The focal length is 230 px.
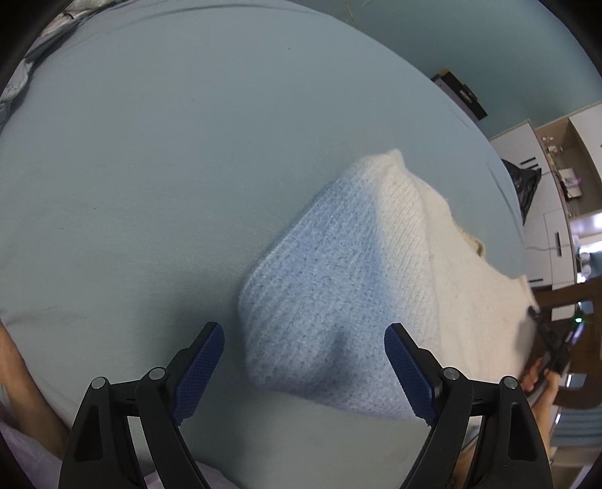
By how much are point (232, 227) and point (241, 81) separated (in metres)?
0.222

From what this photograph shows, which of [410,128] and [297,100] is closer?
[297,100]

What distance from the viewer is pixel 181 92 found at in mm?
214

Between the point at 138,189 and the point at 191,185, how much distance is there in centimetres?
5.9

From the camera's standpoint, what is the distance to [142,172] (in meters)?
0.192

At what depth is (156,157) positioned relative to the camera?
0.199 m

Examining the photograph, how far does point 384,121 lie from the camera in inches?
13.05

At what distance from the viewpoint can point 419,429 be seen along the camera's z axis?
282 mm

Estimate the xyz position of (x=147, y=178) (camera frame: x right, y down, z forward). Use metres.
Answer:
(-0.163, -0.087, 0.194)

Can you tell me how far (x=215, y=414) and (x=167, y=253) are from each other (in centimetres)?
16.9

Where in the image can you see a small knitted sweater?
(376, 278)

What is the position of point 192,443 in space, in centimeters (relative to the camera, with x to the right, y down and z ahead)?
(-11.8, 19.3, 17.0)

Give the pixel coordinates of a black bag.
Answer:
(525, 184)

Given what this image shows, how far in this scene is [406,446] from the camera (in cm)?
26.8

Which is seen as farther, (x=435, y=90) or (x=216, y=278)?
(x=435, y=90)

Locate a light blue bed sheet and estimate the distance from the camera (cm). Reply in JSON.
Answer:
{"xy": [169, 169], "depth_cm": 20.4}

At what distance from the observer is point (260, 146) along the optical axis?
0.247 m

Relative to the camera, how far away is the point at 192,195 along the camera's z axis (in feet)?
0.694

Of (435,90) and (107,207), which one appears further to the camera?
(435,90)

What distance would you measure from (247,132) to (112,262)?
0.681 feet
